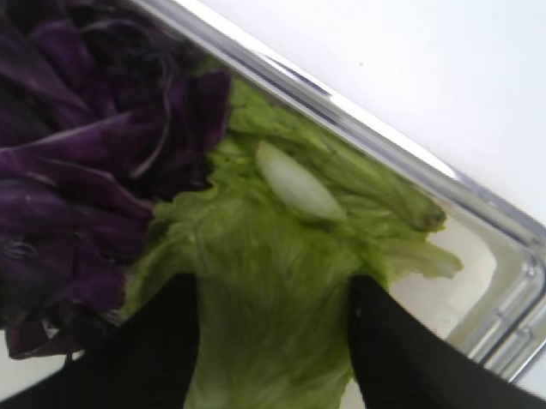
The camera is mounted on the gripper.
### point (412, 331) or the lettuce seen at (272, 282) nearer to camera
The closer one is point (412, 331).

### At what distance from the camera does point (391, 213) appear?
Approximately 12 cm.

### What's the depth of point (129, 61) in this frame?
10 cm, roughly.

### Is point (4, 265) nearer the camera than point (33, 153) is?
no

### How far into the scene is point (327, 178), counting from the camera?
Approximately 12 cm.

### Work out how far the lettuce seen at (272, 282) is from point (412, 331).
My estimate is 4 cm.

